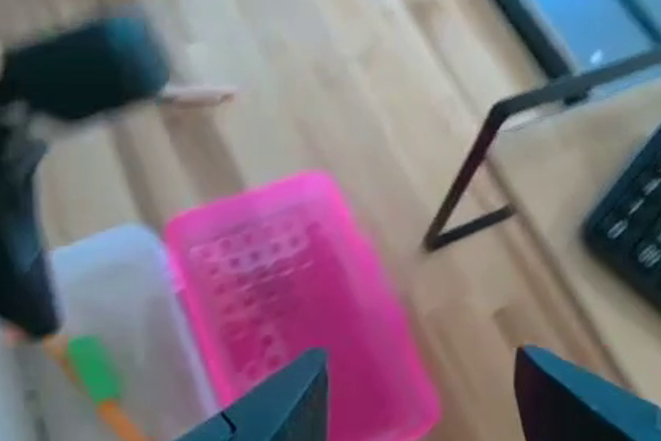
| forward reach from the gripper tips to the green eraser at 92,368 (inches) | 8 |
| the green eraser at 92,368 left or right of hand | left |
